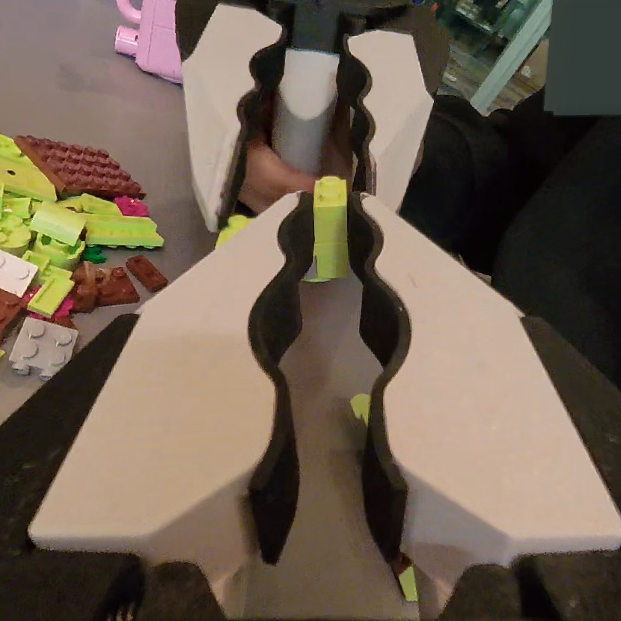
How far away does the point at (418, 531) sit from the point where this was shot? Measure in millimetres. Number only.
73
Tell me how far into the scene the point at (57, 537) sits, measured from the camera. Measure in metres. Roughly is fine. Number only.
0.07
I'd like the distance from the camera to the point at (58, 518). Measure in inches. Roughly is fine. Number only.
3
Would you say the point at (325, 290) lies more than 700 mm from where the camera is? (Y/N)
N.
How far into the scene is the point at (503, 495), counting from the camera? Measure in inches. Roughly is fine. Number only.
3
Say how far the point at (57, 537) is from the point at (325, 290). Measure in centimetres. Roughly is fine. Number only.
24
